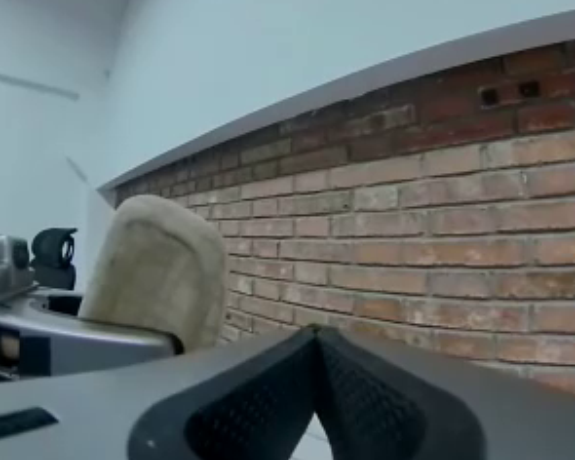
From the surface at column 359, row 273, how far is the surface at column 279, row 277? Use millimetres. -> Just about 257 mm.
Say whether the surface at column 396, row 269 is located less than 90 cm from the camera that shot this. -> Yep
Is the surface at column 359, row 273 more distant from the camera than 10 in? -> Yep
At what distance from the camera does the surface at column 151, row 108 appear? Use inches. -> Estimated at 47.7 in.
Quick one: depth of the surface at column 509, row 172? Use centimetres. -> It's about 42.4 cm away.
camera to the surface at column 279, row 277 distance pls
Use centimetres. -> Roughly 82.5 cm.
